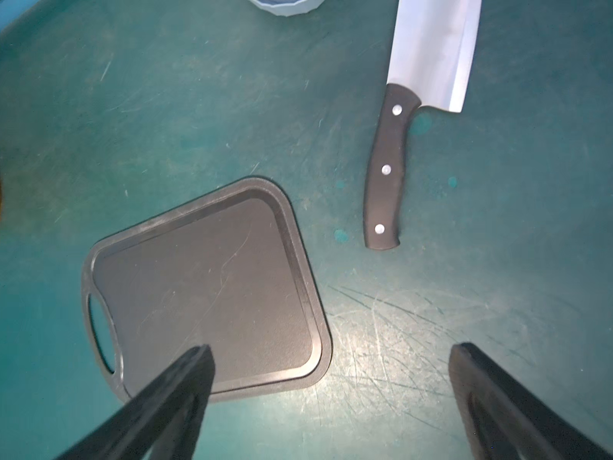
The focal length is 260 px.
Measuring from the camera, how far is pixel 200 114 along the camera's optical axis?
283mm

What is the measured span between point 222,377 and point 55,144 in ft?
1.140

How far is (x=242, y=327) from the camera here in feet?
0.928

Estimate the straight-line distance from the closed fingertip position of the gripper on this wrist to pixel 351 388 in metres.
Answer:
0.185

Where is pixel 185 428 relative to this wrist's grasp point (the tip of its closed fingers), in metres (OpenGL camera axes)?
(-0.051, -0.011, 0.007)

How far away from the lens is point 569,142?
18.4cm

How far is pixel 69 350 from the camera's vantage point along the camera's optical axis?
1.205 ft

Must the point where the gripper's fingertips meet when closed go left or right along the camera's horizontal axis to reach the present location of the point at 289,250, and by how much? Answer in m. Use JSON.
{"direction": "left", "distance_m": 0.028}

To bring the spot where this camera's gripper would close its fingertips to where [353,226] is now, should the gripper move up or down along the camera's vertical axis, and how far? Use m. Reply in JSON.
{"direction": "up", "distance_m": 0.053}

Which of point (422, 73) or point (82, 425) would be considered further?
point (82, 425)

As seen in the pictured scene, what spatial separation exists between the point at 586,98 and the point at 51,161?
57.1 cm

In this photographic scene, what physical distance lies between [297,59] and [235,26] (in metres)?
0.077

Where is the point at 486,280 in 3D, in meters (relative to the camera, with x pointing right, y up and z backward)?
(0.152, -0.039, -0.208)

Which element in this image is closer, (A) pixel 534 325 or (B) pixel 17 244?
(A) pixel 534 325

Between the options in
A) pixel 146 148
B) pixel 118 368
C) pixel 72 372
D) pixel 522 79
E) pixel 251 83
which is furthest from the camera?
pixel 72 372

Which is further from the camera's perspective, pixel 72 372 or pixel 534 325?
pixel 72 372

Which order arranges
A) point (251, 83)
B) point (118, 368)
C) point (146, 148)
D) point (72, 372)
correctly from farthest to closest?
point (72, 372)
point (118, 368)
point (146, 148)
point (251, 83)

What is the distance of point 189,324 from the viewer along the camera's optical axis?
0.997 feet

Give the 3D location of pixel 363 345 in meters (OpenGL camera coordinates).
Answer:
(0.055, -0.103, -0.244)

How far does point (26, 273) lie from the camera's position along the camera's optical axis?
38.4 centimetres

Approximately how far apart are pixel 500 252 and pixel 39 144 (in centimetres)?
54.9

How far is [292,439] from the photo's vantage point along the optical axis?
0.274 m

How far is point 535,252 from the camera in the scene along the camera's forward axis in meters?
0.195

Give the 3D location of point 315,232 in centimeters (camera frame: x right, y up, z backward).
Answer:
(0.9, -0.2, -25.2)

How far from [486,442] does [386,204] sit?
16.2cm

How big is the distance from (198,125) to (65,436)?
1.430 feet

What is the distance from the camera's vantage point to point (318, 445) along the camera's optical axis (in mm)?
265
